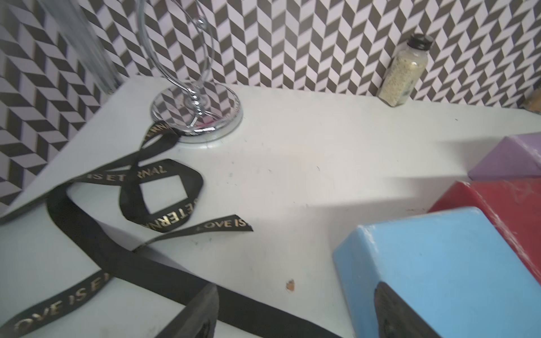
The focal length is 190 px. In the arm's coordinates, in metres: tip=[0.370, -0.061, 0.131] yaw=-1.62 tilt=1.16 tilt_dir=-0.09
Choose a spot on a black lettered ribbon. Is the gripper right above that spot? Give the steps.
Black lettered ribbon: at (258, 318)
Going straight down, the gripper lands at: (269, 312)
Error right in the picture: about -0.012 m
Error up in the picture: about -0.005 m
Picture right, in the arm's axes = (cos(yaw), sin(yaw)) = (cos(-1.62), sin(-1.62)) = (-0.049, -0.999)
Picture up, in the arm's axes = (-sin(yaw), cos(yaw)) = (0.999, -0.049)
Move = error right * picture right + error up * picture up = -0.012 * (-0.049, -0.999) + (-0.005) * (0.999, -0.049) = (-0.004, 0.012) m
New position = tip + move = (0.370, -0.061) + (-0.004, 0.012) = (0.366, -0.049) m
Distance to move = sqrt((-0.004)^2 + 0.012^2) = 0.013 m
Lined up (within 0.02 m)? 0.013 < 0.02, so yes
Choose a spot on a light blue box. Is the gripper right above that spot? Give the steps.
Light blue box: at (444, 258)
Going straight down, the gripper lands at: (269, 312)
Error right in the picture: about 0.141 m
Error up in the picture: about 0.030 m
Picture right, in the arm's axes = (cos(yaw), sin(yaw)) = (cos(-1.62), sin(-1.62)) = (-0.049, -0.999)
Picture up, in the arm's axes = (-sin(yaw), cos(yaw)) = (0.999, -0.049)
Move = error right * picture right + error up * picture up = 0.141 * (-0.049, -0.999) + 0.030 * (0.999, -0.049) = (0.023, -0.142) m
New position = tip + move = (0.370, -0.061) + (0.023, -0.142) = (0.393, -0.203) m
Distance to move = sqrt(0.023^2 + (-0.142)^2) = 0.144 m
Lined up (within 0.02 m)? 0.144 >= 0.02, so no
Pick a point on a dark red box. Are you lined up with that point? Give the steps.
Dark red box: at (498, 196)
Going straight down, the gripper lands at: (269, 312)
Error right in the picture: about 0.228 m
Error up in the picture: about 0.087 m
Picture right, in the arm's axes = (cos(yaw), sin(yaw)) = (cos(-1.62), sin(-1.62)) = (-0.049, -0.999)
Picture up, in the arm's axes = (-sin(yaw), cos(yaw)) = (0.999, -0.049)
Move = error right * picture right + error up * picture up = 0.228 * (-0.049, -0.999) + 0.087 * (0.999, -0.049) = (0.076, -0.232) m
New position = tip + move = (0.370, -0.061) + (0.076, -0.232) = (0.446, -0.293) m
Distance to move = sqrt(0.076^2 + (-0.232)^2) = 0.244 m
Lined up (within 0.02 m)? 0.244 >= 0.02, so no
